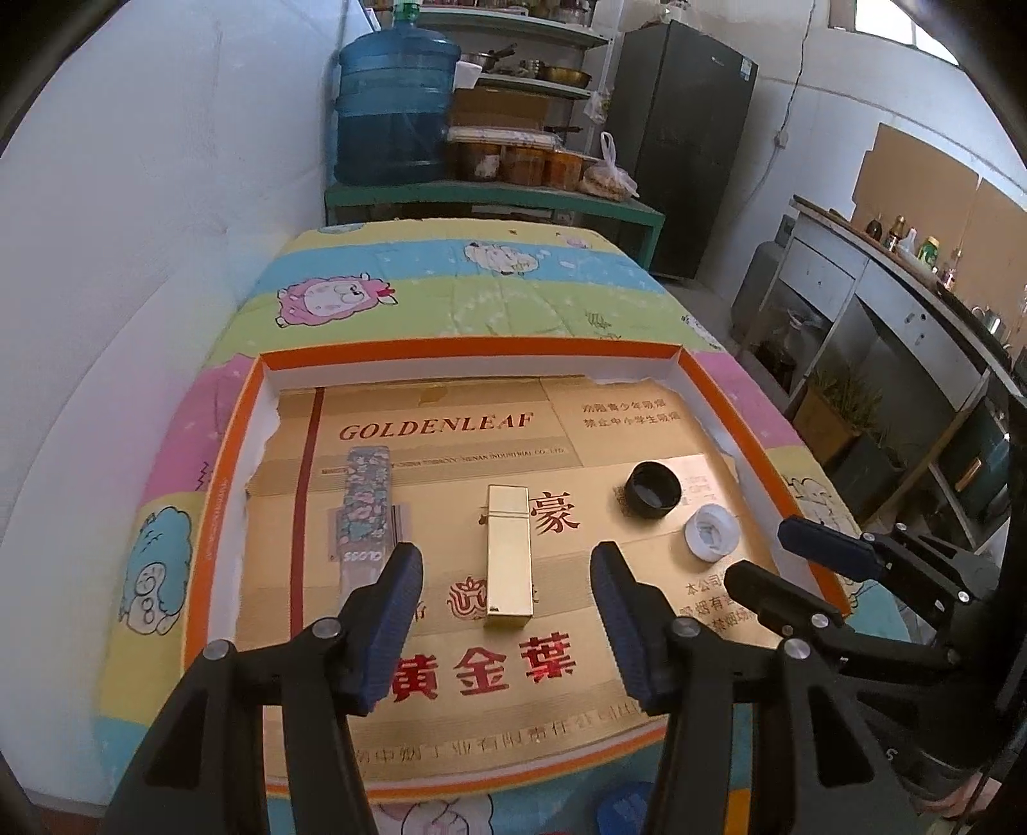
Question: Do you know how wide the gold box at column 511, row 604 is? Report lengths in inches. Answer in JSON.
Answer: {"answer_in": 0.7}

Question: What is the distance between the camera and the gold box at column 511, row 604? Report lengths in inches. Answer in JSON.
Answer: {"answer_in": 5.6}

